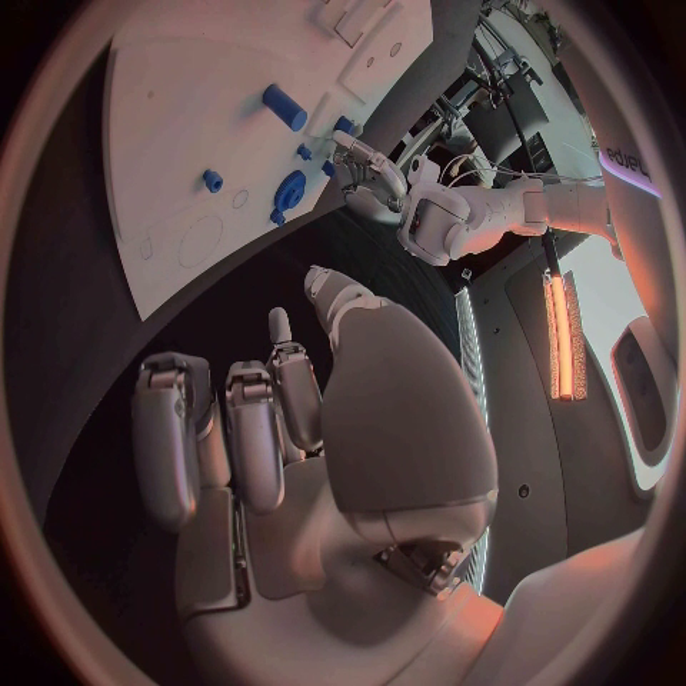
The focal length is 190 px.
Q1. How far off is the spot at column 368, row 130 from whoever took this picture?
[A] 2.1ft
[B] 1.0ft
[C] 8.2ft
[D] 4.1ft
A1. [B] 1.0ft

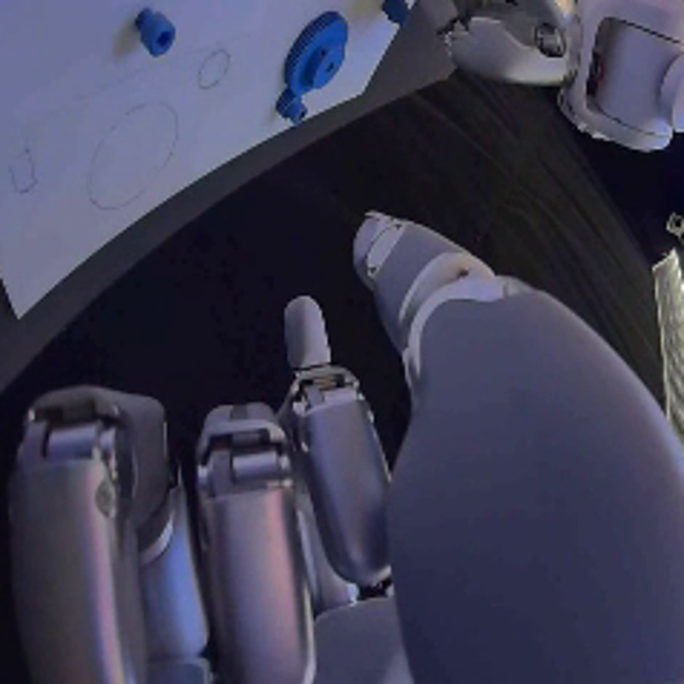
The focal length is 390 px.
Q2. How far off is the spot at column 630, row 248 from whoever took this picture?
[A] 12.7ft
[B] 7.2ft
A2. [B] 7.2ft

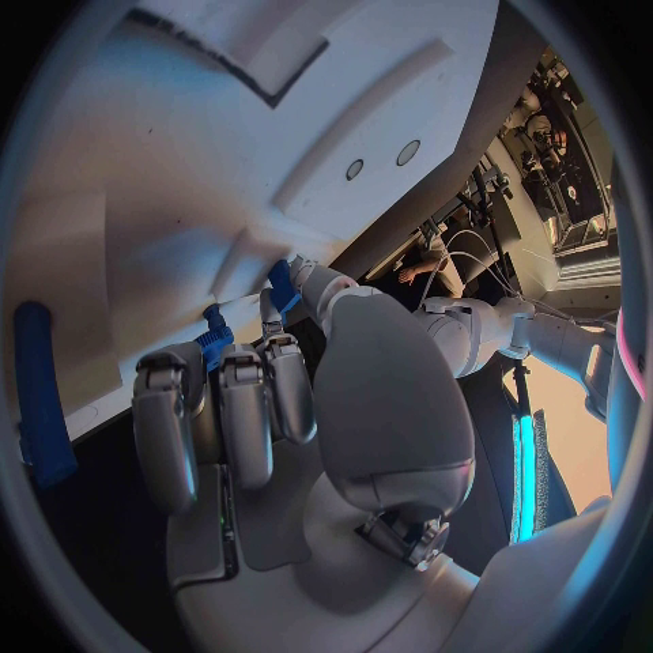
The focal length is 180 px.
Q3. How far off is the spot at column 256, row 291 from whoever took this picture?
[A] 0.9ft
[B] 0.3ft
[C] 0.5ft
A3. [C] 0.5ft

